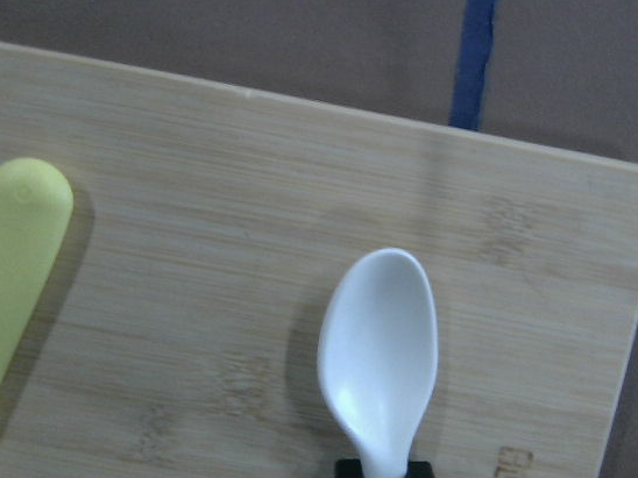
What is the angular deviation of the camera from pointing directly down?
~9 degrees
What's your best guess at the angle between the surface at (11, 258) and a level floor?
~6 degrees
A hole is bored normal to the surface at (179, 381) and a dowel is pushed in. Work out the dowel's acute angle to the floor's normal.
~0 degrees
